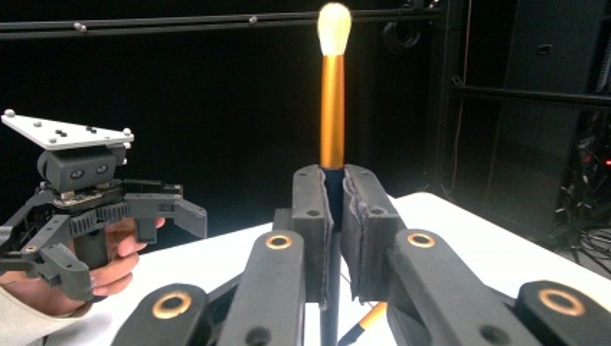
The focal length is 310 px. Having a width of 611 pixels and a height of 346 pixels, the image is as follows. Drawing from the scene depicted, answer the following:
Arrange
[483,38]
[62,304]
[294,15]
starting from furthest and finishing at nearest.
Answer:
[483,38]
[294,15]
[62,304]

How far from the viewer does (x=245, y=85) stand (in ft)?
3.576

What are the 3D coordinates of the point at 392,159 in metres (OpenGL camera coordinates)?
(0.403, 0.062, -1.439)

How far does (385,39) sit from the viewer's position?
1255mm

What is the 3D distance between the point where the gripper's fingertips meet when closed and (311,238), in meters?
0.042

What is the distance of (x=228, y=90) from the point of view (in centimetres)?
107.3

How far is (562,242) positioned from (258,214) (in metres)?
1.359

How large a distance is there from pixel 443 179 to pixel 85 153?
4.810ft

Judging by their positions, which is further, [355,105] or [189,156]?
[355,105]

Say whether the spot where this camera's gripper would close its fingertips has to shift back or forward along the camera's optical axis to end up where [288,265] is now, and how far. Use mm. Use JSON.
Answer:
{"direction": "back", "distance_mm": 53}

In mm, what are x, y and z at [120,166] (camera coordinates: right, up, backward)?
(-595, 20, -1004)

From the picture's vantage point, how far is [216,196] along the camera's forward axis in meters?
1.164

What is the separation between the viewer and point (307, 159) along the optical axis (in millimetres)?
1267

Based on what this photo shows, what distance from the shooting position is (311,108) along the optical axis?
121.1 centimetres

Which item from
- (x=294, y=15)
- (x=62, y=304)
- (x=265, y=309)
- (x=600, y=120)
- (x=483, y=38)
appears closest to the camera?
(x=265, y=309)

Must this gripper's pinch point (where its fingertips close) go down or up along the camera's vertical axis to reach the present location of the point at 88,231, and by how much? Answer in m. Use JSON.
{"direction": "down", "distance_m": 0.042}

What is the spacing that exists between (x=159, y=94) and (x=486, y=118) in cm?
134.8

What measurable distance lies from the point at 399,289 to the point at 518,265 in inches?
16.60

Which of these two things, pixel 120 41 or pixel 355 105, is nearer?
pixel 120 41

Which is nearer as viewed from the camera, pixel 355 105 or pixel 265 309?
pixel 265 309

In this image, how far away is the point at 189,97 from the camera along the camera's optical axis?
1.032 meters

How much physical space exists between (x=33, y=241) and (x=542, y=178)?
5.389 ft

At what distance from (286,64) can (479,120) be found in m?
0.907

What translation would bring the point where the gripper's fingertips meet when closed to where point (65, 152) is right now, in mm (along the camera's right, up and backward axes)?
(-197, 23, -131)

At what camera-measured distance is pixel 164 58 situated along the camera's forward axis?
3.184 feet

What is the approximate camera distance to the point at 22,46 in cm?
82.9

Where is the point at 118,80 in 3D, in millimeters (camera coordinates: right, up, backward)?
(-562, 281, -940)
